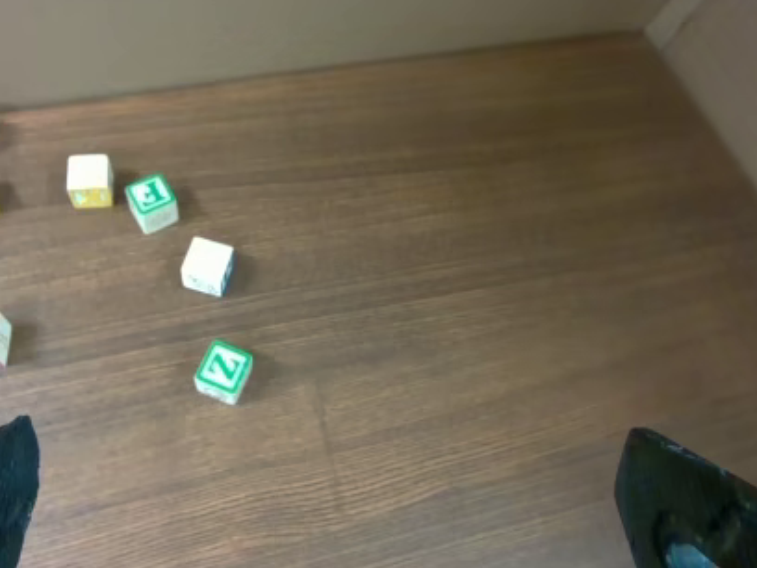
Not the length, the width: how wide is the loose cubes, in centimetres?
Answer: 3.4
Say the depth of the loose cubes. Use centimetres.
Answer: 40.5
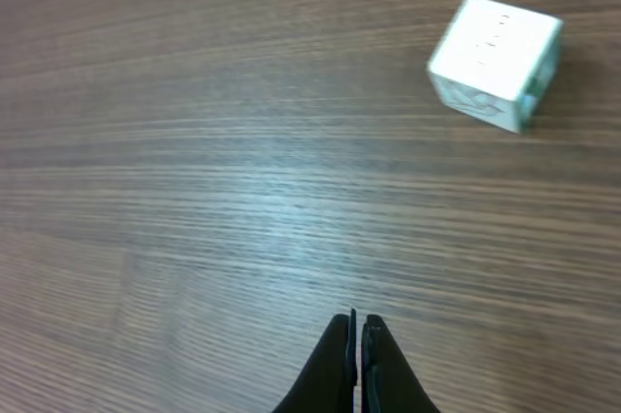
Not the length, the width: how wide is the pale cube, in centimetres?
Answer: 4.3
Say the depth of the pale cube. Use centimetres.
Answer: 13.4
